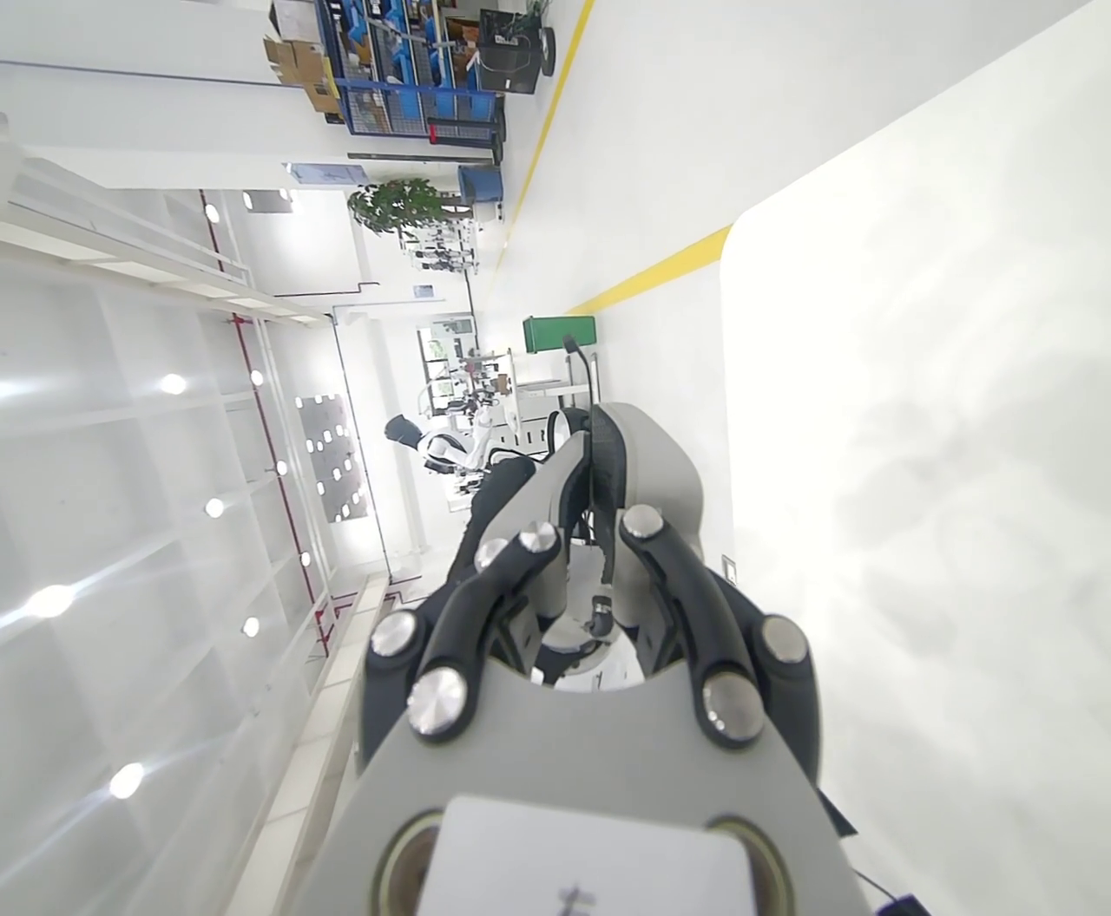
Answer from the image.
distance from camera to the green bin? 2.57 m
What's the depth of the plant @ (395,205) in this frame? 4.83 m
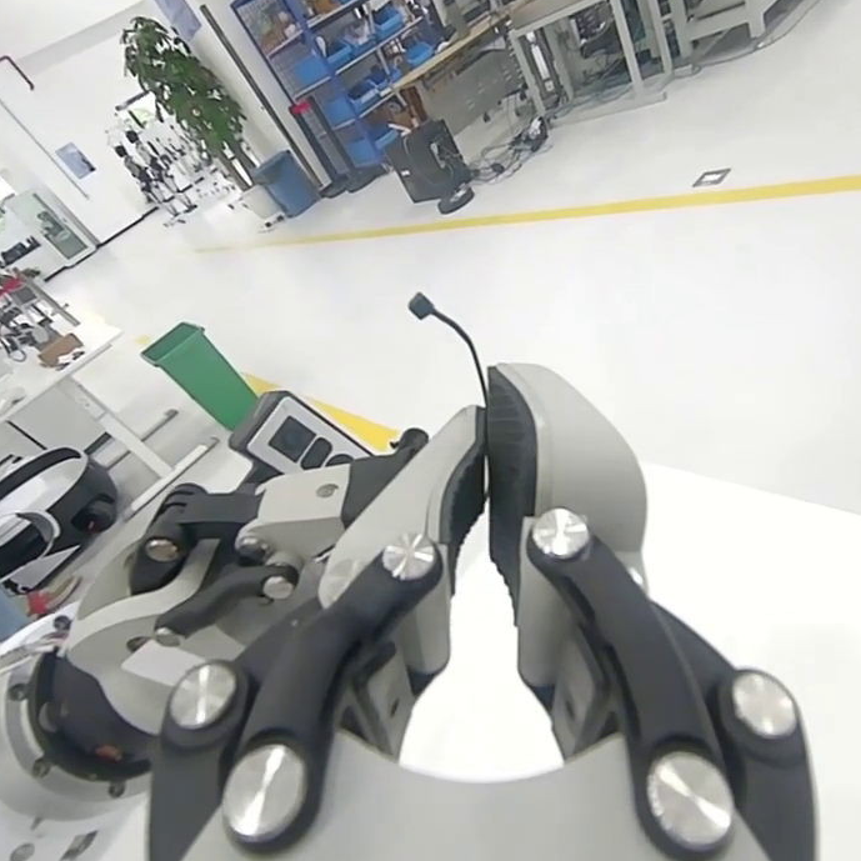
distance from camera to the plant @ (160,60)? 4.72 m
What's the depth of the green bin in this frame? 2.36 m
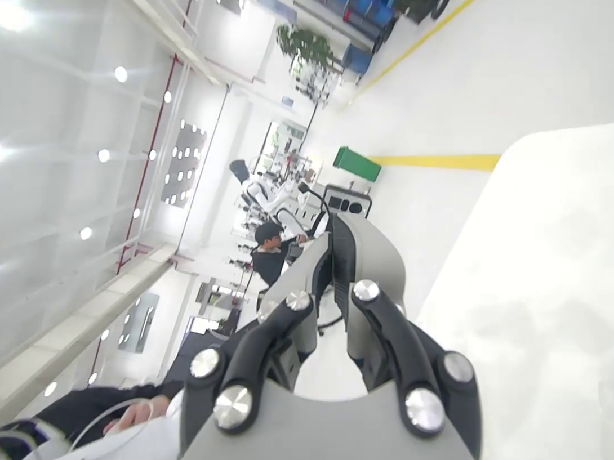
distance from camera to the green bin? 2.64 m
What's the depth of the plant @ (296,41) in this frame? 4.92 m
